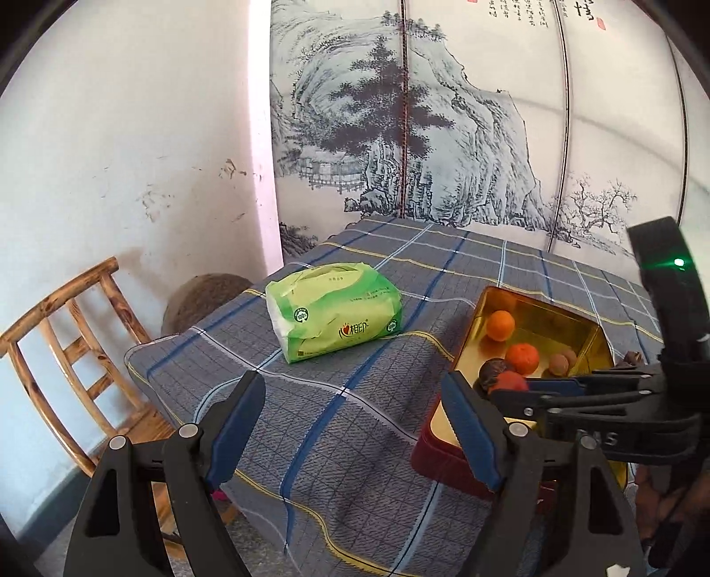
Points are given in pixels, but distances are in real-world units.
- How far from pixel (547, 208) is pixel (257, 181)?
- 104.3 centimeters
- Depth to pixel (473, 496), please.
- 15.0 centimeters
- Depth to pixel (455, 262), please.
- 49.3 centimeters
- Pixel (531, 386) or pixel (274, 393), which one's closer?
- pixel (531, 386)
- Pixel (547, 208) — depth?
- 63.7 centimeters
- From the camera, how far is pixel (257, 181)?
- 96.8 centimeters
